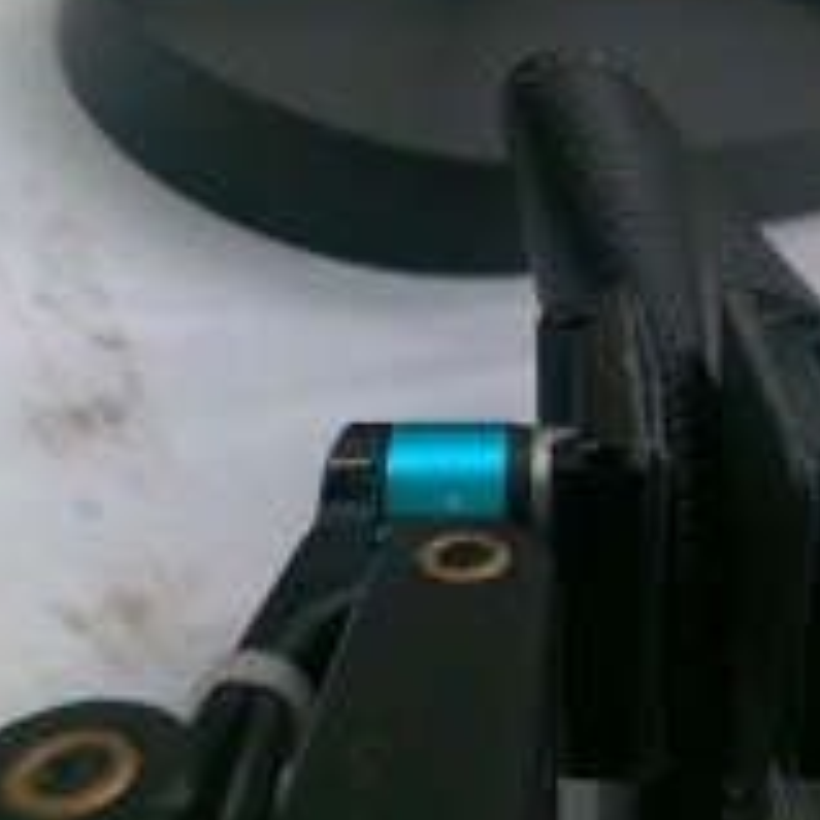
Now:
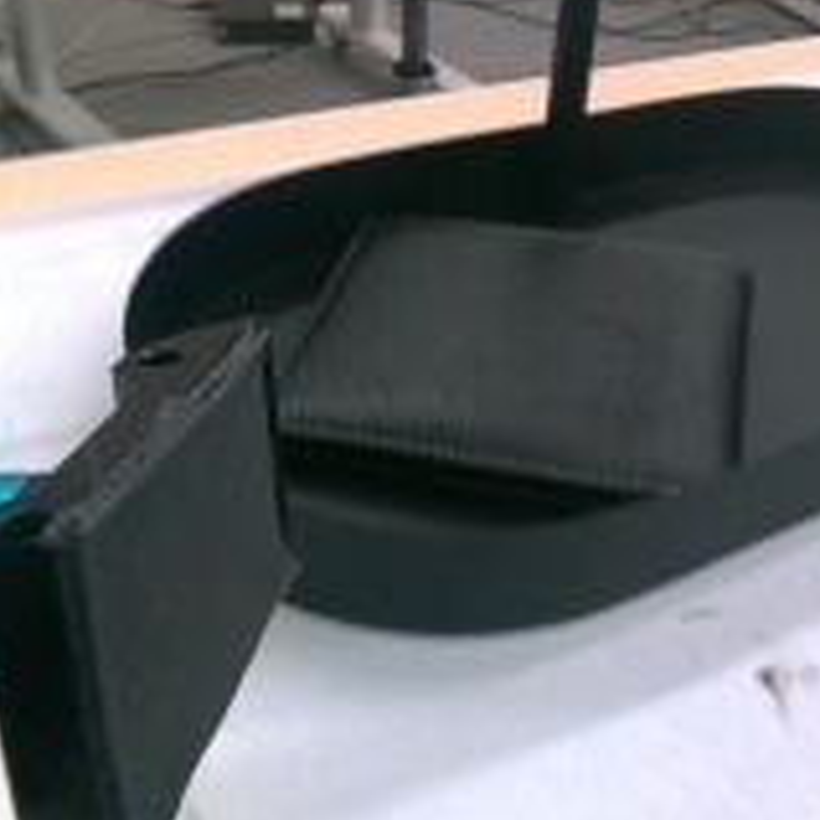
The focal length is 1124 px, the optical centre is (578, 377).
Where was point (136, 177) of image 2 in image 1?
out of view
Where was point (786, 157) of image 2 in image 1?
out of view
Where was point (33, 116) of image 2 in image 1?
out of view
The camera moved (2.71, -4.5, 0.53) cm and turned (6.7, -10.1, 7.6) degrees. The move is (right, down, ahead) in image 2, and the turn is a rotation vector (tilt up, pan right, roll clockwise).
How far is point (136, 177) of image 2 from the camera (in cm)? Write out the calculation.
Same point in image 1: out of view, so can't triangulate
Depth ≈ 36.9 cm
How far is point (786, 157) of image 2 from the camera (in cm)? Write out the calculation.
Same point in image 1: out of view, so can't triangulate
Depth ≈ 40.4 cm
